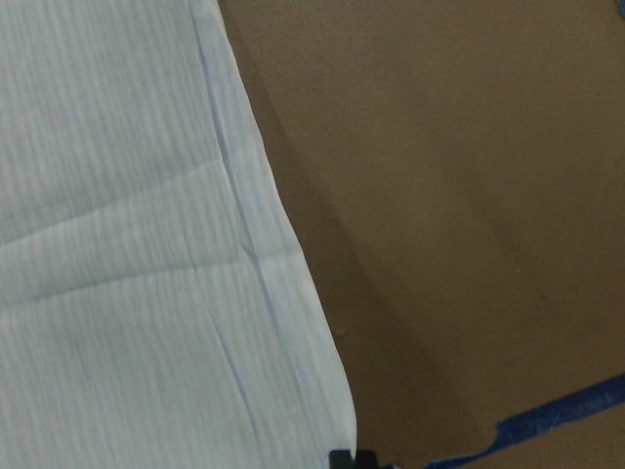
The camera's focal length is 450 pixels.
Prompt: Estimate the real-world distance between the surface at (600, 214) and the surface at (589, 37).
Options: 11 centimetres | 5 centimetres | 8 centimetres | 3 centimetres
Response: 8 centimetres

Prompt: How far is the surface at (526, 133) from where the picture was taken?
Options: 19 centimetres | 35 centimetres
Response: 19 centimetres

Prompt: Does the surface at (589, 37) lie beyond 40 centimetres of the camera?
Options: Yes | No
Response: No

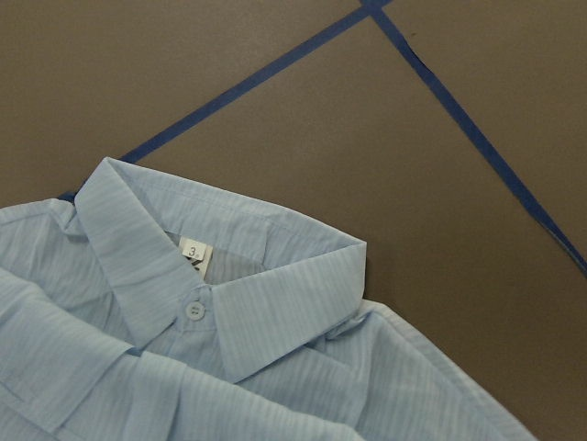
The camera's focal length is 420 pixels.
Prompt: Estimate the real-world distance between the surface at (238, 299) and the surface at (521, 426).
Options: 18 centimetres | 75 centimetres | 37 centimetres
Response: 18 centimetres

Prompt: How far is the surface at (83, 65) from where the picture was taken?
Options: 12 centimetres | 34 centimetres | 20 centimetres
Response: 34 centimetres

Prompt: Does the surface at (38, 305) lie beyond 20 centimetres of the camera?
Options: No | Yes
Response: Yes

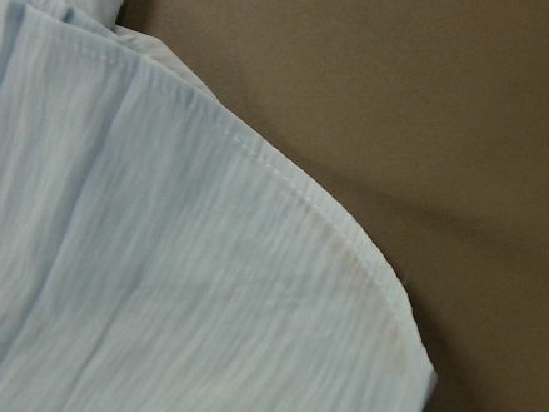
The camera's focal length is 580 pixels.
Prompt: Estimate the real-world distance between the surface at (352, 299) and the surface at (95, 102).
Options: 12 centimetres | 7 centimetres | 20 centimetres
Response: 12 centimetres

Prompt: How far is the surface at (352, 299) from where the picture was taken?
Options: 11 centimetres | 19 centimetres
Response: 19 centimetres

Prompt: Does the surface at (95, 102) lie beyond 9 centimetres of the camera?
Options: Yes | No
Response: Yes

